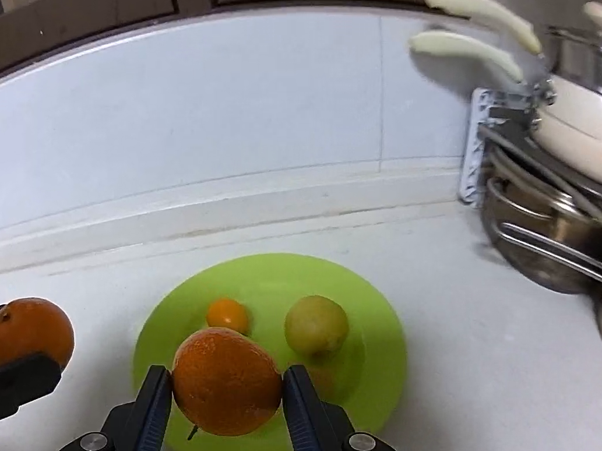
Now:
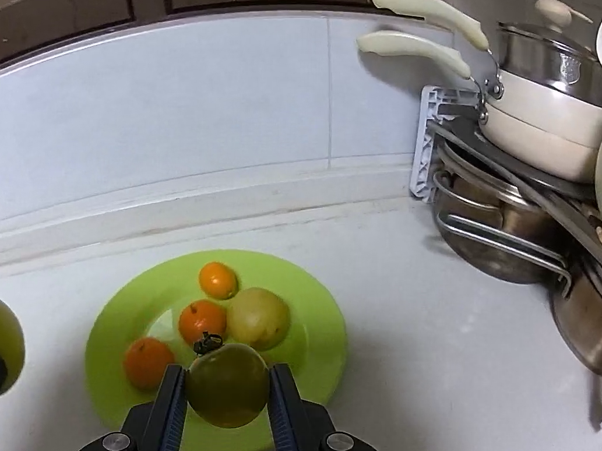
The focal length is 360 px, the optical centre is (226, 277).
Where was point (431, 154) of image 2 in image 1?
[481, 158]
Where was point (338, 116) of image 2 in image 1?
[389, 117]
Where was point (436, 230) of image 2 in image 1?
[485, 236]
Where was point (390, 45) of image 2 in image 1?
[443, 45]
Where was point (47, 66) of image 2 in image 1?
[88, 59]
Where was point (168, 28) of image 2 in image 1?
[214, 23]
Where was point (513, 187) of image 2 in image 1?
[566, 195]
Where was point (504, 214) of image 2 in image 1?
[555, 223]
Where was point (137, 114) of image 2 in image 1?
[184, 111]
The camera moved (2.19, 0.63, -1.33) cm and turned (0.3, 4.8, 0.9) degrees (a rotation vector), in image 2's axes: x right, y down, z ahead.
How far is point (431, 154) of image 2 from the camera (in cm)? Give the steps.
Match in image 1: (481, 158)
Lens distortion: too large to triangulate
Estimated depth ≈ 39.3 cm
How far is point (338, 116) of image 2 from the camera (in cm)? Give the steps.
Match in image 1: (389, 117)
Lens distortion: too large to triangulate
Estimated depth ≈ 39.7 cm
